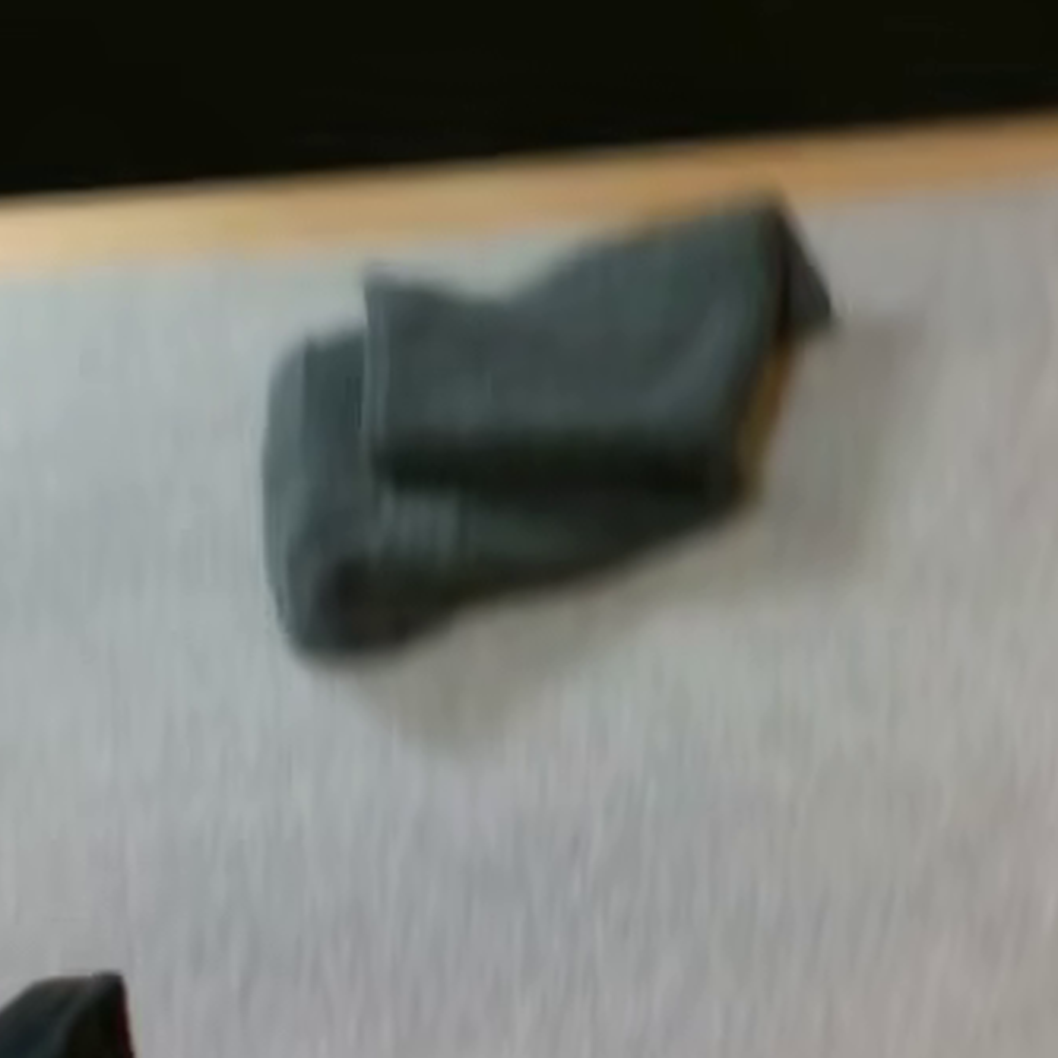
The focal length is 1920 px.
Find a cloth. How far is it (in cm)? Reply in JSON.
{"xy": [467, 448], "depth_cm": 54.1}
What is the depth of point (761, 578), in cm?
51.0
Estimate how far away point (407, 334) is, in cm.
56.4
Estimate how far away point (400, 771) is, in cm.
48.5
